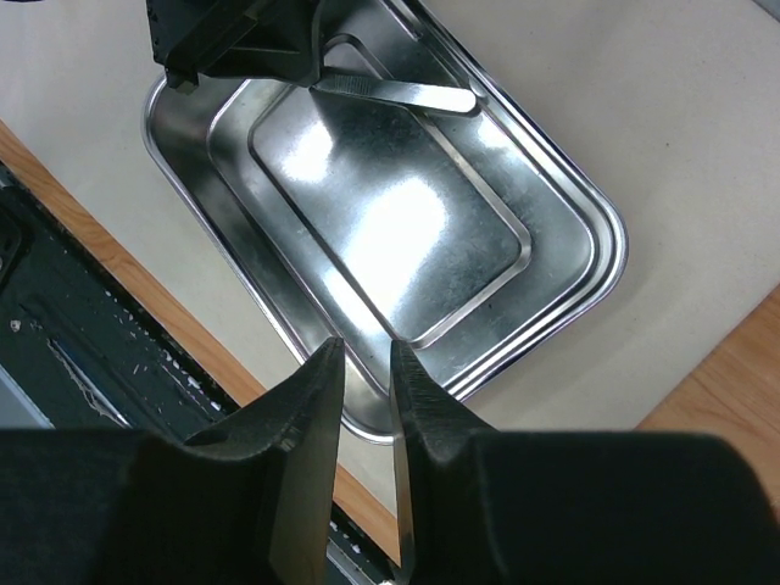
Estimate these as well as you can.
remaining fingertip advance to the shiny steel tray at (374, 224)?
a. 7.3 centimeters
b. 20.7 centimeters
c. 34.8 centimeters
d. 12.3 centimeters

d

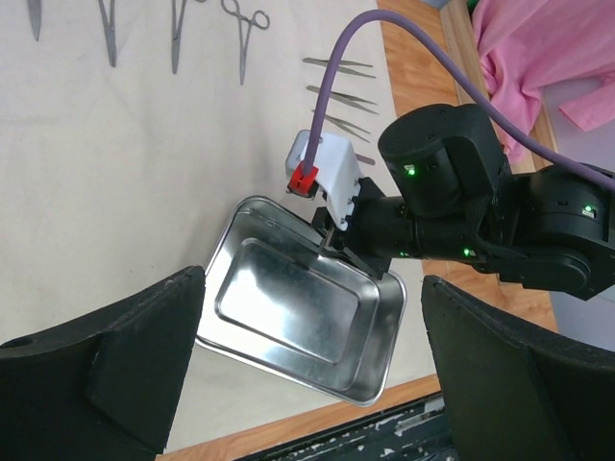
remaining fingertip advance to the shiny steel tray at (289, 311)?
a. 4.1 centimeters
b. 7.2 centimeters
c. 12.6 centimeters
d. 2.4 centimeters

c

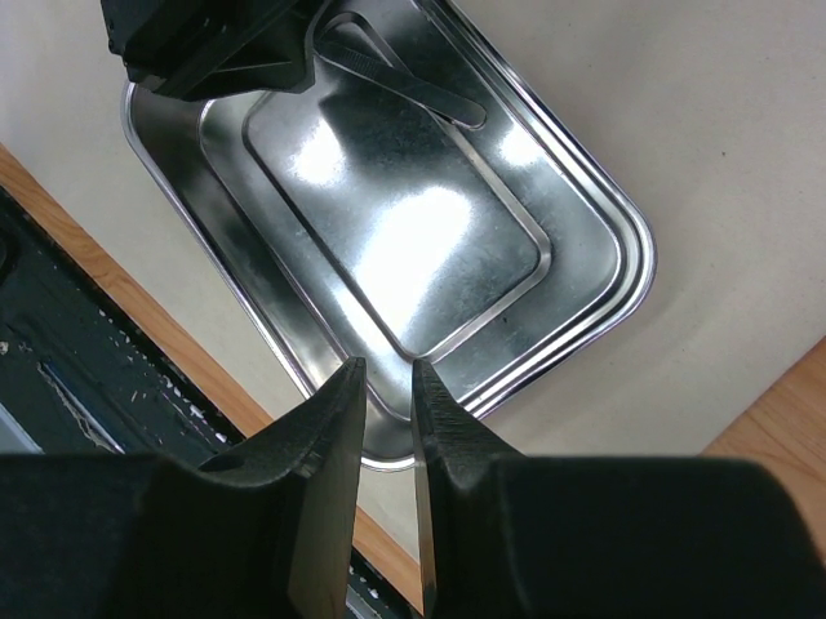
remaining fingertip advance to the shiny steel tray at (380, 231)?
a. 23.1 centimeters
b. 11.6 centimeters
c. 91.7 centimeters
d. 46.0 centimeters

b

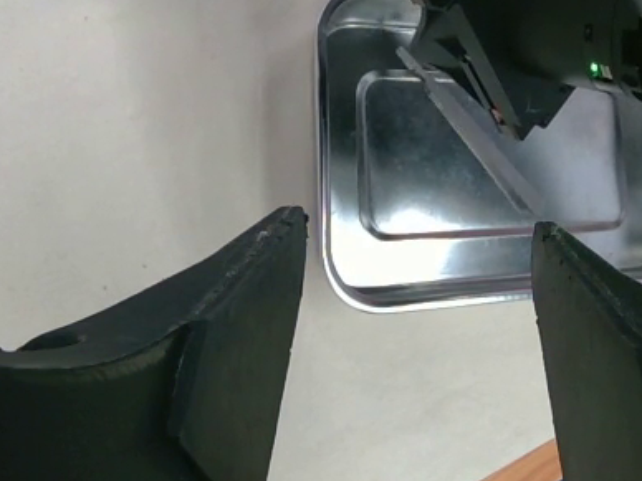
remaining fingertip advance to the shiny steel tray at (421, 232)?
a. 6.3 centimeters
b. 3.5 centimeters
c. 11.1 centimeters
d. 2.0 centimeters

c

